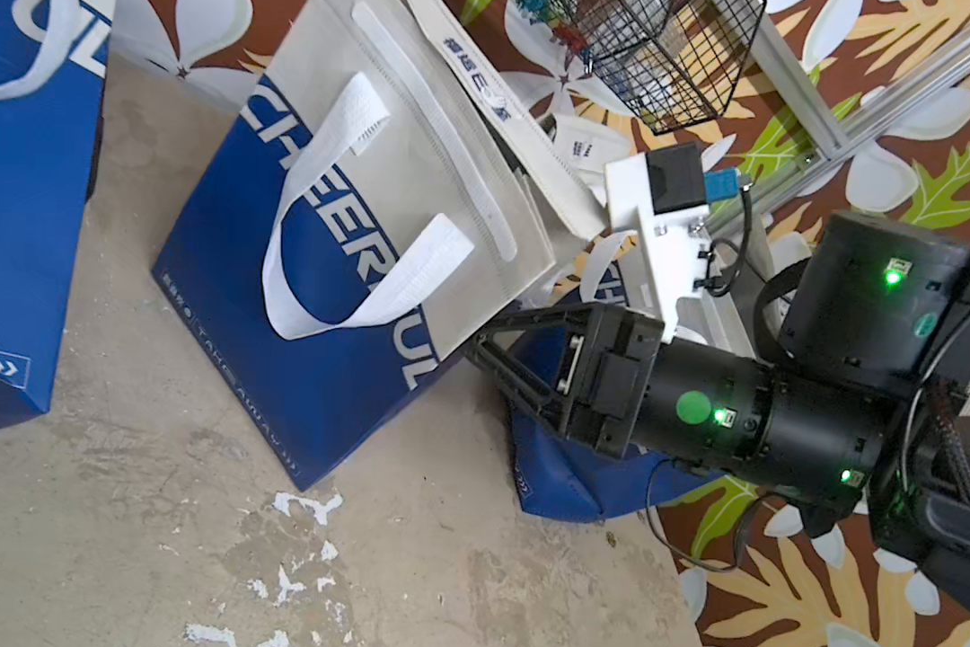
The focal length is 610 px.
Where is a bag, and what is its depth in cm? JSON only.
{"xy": [359, 233], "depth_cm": 35.1}
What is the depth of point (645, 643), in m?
0.669
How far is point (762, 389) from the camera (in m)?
0.290
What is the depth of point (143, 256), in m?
0.466
